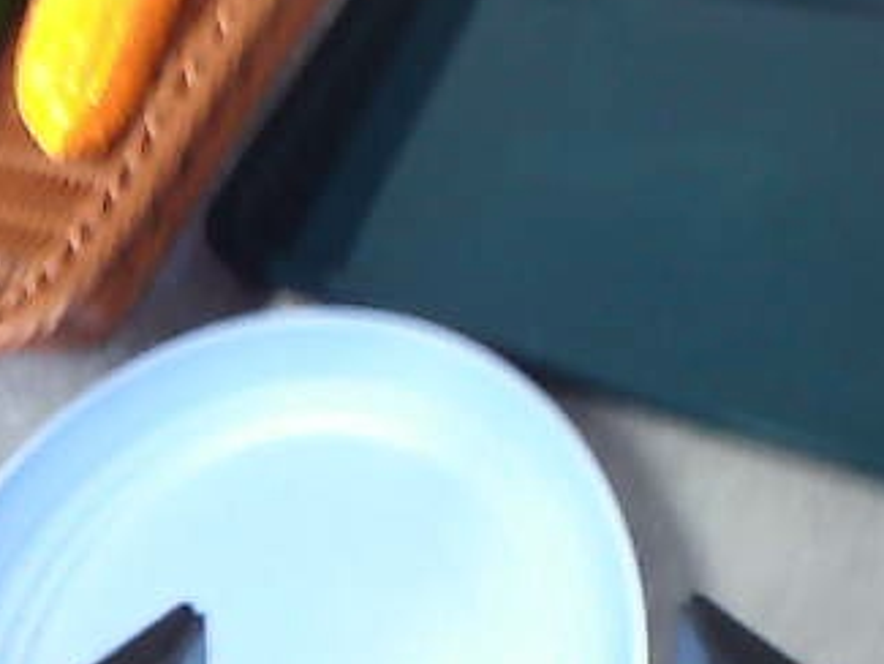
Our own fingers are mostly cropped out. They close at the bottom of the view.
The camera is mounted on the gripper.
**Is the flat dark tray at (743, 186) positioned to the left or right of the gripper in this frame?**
Looks like right.

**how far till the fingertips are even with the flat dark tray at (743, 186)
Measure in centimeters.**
24.5cm from the fingertips.

